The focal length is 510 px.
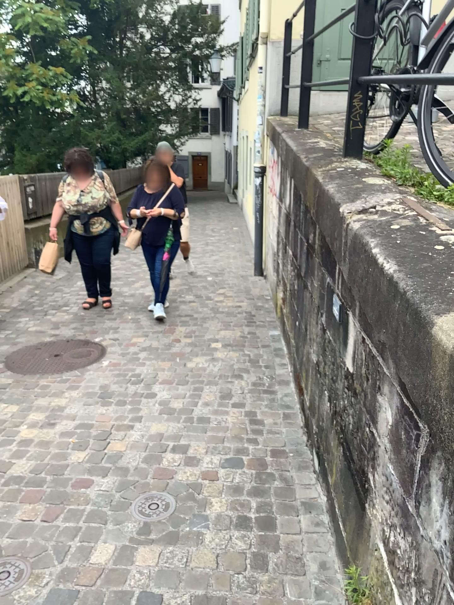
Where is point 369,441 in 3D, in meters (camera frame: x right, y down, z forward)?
(0.38, 0.39, 1.36)

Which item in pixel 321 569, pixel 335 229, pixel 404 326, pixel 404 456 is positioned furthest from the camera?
pixel 321 569

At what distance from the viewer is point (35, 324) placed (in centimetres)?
467

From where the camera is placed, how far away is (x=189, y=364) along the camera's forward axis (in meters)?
3.64

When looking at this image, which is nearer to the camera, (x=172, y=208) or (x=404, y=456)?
(x=404, y=456)

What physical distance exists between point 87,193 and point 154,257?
88 centimetres

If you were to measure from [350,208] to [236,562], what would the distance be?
4.25 feet

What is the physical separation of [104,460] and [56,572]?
0.70 metres

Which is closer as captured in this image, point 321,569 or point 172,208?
point 321,569

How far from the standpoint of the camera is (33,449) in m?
2.58

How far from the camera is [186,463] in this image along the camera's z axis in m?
2.43

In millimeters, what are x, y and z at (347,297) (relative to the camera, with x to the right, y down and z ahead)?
(306, 5, 1270)

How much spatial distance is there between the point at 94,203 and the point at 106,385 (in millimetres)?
2040

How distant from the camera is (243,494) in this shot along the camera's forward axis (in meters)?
2.19

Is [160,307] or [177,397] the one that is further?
[160,307]

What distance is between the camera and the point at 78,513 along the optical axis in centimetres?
209

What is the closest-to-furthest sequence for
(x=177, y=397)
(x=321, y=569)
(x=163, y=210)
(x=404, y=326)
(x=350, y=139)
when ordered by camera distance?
(x=404, y=326) < (x=321, y=569) < (x=350, y=139) < (x=177, y=397) < (x=163, y=210)

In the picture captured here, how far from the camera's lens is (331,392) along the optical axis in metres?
1.82

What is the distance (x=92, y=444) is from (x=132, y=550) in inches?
32.5

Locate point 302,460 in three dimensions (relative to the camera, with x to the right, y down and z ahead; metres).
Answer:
(0.37, 0.79, 2.42)

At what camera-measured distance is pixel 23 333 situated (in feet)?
14.5

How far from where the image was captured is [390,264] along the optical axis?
102 cm

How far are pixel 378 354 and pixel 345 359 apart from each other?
0.36m
